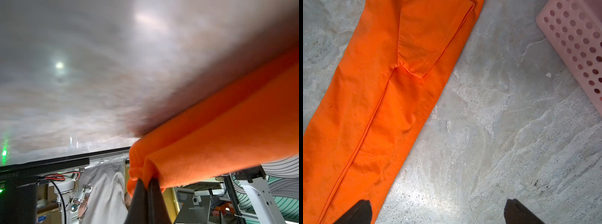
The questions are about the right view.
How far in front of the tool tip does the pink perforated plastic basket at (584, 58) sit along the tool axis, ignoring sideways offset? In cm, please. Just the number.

15.9

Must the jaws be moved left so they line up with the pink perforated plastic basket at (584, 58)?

nope

